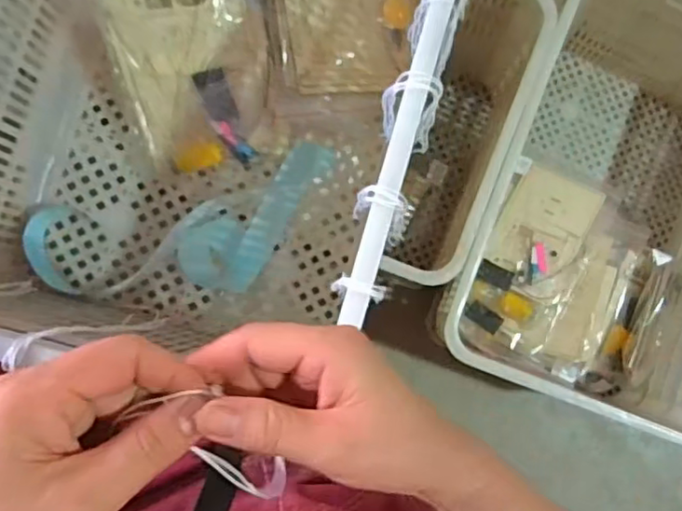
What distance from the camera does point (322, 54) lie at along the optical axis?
0.72m

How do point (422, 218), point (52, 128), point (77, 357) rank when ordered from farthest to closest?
point (422, 218) > point (52, 128) > point (77, 357)

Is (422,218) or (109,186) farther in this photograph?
(422,218)

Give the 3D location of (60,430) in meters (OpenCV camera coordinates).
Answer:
(-0.109, 0.072, 0.265)

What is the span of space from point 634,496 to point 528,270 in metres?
0.51

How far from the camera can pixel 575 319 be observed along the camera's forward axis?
35.44 inches

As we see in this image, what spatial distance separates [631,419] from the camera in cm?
74.2

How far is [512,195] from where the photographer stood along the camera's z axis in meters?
0.94

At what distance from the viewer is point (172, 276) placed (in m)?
0.77

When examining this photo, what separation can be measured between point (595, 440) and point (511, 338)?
307mm

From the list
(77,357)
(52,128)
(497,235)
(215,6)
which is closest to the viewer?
(77,357)

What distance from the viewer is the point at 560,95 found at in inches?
42.29

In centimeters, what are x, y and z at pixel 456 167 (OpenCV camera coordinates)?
(21.5, -15.8, 109.5)

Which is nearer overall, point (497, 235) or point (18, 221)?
point (18, 221)

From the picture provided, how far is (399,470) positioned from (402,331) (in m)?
0.79

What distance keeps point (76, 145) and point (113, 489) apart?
0.61 metres

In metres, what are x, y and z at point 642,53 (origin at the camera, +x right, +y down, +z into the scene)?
(0.534, -0.358, 1.017)

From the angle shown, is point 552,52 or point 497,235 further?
point 497,235

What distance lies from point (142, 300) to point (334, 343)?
0.53 metres

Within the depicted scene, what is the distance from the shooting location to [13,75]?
70.0 cm

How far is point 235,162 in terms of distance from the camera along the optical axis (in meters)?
0.77

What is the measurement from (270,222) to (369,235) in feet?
1.10

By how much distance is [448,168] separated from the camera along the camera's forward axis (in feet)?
3.57
